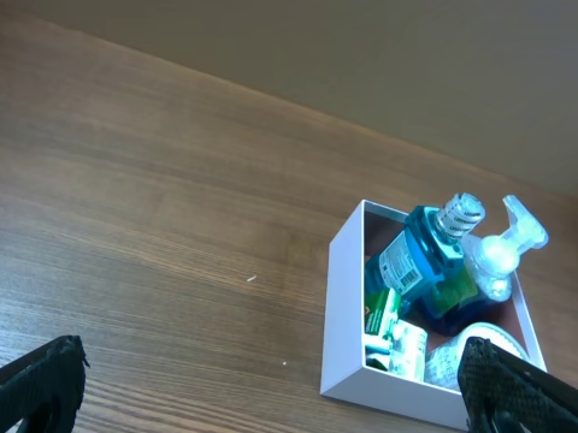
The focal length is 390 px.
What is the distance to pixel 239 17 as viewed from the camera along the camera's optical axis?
0.576m

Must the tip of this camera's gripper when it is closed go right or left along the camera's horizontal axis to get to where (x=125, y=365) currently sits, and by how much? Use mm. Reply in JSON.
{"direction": "left", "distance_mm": 141}

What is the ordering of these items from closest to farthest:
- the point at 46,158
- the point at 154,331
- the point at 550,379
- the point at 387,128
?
1. the point at 550,379
2. the point at 154,331
3. the point at 46,158
4. the point at 387,128

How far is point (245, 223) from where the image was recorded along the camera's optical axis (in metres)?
0.484

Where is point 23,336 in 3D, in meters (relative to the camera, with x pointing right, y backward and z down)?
(-0.231, -0.328, 0.104)

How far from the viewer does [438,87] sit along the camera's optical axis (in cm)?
62.9

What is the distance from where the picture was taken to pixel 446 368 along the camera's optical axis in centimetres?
38.0

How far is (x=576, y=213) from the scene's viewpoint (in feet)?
2.466

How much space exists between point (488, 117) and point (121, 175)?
58.2 cm

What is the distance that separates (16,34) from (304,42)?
429mm

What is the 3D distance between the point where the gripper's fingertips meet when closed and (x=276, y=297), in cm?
34.3

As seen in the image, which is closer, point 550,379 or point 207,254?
point 550,379

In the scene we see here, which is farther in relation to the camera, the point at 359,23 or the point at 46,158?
the point at 359,23

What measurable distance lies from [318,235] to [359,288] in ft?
0.495

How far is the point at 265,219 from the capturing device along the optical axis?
1.629ft

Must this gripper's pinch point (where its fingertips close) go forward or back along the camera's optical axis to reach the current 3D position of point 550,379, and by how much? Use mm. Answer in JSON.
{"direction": "back", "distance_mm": 23}

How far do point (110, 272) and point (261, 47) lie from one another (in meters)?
0.413

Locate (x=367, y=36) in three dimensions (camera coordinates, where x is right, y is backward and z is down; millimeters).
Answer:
(116, -580, -266)

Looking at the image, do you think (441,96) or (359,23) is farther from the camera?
(441,96)

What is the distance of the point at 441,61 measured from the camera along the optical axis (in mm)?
598

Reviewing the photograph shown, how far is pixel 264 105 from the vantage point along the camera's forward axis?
0.644 meters

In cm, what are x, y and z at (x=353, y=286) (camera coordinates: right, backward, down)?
(6.3, -38.5, 6.9)

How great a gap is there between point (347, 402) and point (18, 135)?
479 mm

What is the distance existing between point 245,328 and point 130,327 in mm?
111

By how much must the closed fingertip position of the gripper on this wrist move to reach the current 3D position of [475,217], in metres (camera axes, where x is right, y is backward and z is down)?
(0.168, -0.254, -0.033)

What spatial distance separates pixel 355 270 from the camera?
1.285ft

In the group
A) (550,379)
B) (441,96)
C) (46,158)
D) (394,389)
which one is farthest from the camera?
(441,96)
